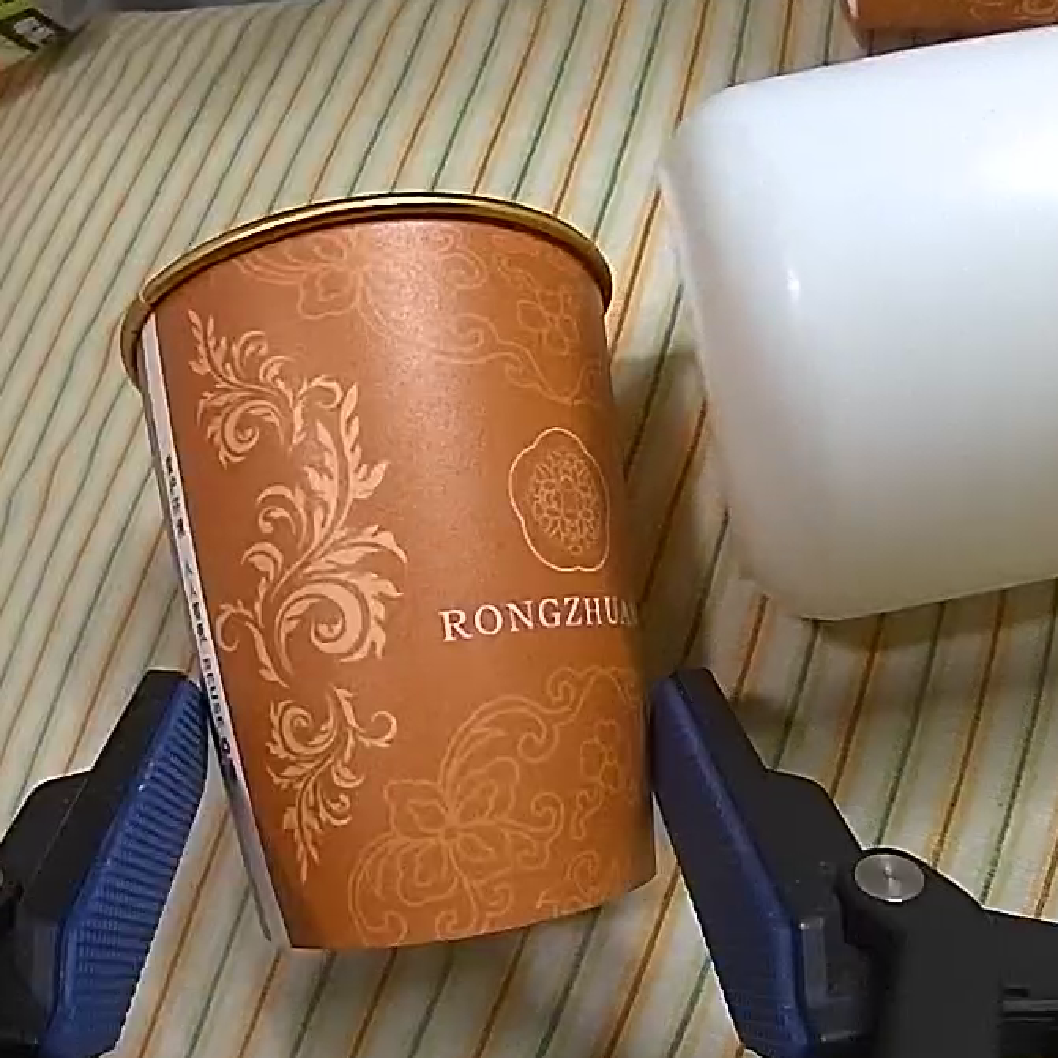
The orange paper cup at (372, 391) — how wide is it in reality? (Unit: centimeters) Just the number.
5.0
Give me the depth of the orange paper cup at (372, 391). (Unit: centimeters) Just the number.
10.2
